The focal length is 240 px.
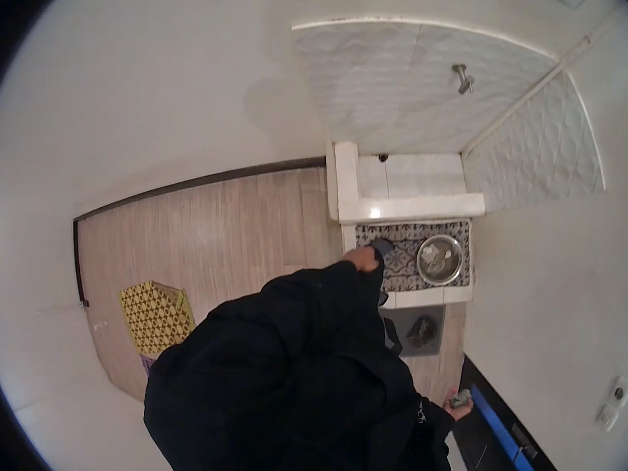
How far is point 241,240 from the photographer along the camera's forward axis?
1.554m

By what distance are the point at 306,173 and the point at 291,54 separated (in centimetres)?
100.3

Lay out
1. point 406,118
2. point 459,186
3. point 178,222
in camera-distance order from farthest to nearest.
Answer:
point 178,222 > point 459,186 > point 406,118

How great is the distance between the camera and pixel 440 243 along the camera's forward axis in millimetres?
1209

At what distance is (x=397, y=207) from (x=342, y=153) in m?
0.384

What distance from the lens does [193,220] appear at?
1600mm

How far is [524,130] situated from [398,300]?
1.094 metres

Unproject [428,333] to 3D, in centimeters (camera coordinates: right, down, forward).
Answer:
(71.1, 62.8, 131.9)

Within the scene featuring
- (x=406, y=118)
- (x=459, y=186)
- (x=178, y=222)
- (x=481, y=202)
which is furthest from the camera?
(x=178, y=222)

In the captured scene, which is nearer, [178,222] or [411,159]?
[411,159]

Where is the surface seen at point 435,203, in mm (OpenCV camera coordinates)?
(626, -167, 1133)

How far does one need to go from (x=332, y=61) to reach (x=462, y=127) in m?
0.694

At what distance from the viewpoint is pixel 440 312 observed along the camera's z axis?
4.223 ft

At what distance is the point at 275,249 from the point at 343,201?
1.900ft

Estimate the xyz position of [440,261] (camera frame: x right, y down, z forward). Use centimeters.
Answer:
(70.4, 14.5, 122.1)

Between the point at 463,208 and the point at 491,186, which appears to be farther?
the point at 463,208

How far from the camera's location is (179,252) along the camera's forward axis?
5.346 ft

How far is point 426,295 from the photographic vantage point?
126.8 centimetres

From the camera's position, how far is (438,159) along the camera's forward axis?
125.6 centimetres

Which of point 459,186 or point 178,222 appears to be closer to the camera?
point 459,186

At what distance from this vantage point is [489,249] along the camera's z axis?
97.5cm

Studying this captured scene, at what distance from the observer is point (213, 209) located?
1588 mm

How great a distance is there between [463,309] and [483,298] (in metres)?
0.302
